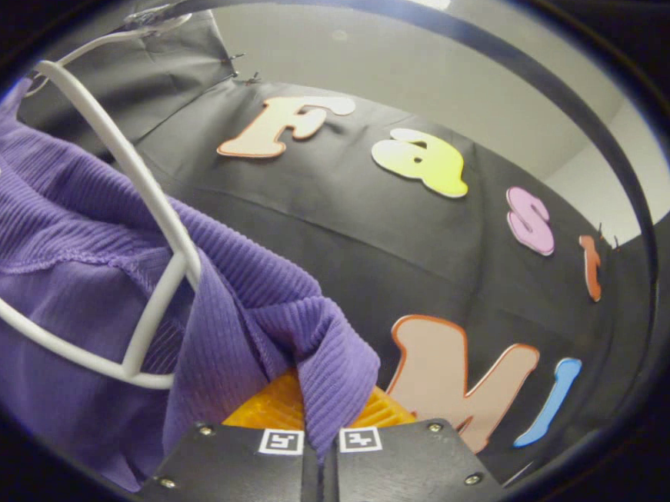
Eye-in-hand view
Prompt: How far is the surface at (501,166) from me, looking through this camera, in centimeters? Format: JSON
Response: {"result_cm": 64.2}

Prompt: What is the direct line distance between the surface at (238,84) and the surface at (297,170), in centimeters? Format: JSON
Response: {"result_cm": 65.6}

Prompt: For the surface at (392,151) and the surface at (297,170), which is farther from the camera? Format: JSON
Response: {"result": "surface at (392,151)"}

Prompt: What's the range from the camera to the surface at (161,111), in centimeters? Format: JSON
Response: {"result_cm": 43.6}

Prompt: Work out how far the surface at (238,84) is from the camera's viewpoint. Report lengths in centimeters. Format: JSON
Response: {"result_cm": 68.3}

